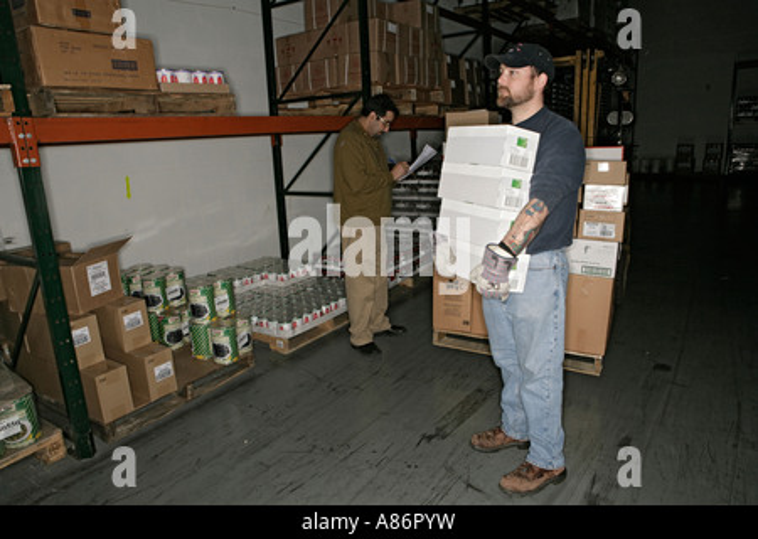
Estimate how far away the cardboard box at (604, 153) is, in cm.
379.1
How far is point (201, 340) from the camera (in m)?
3.930
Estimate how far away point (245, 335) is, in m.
4.031
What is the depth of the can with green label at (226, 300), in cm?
406.4
